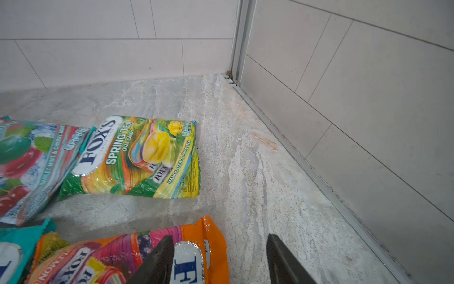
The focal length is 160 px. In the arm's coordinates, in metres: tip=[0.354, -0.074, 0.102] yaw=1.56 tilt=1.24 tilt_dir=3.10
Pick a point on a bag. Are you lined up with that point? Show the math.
Bag: pixel (139, 158)
Where the gripper would land, going straight down: (210, 271)
Gap right in the picture ≈ -0.093 m
Gap up in the picture ≈ 0.107 m
Picture right, in the arm's axes = (cos(yaw), sin(yaw)) = (cos(1.56), sin(1.56)) = (0.011, 1.000)
Picture up, in the arm's axes = (-sin(yaw), cos(yaw)) = (-1.000, 0.011)
Move = gap right × picture right + gap up × picture up = -0.093 × (0.011, 1.000) + 0.107 × (-1.000, 0.011) = (-0.108, -0.092) m
Target = tip + move = (0.354, -0.074) + (-0.108, -0.092) = (0.246, -0.166) m
Distance to move = √((-0.108)² + (-0.092)²) = 0.142 m
Lined up (within 0.02 m)? 0.142 ≥ 0.02, so no
